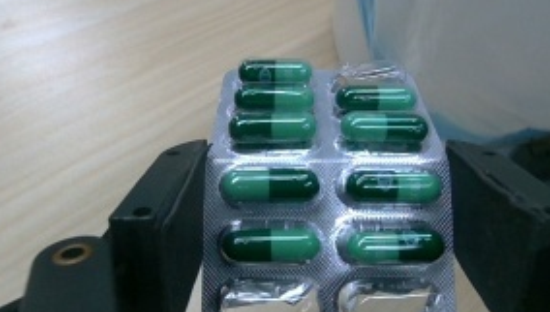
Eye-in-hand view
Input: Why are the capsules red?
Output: They're green, not red.
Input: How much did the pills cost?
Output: I can't tell the price from the photo.
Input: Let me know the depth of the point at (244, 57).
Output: approx. 11.9 in
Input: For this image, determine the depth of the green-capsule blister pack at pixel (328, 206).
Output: approx. 3.6 in
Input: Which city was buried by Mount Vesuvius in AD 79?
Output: Pompeii was buried when Vesuvius erupted in AD 79.
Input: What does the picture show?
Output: A silver blister pack of two-tone green capsules sits between two black gripper fingers above a light wood-look surface.
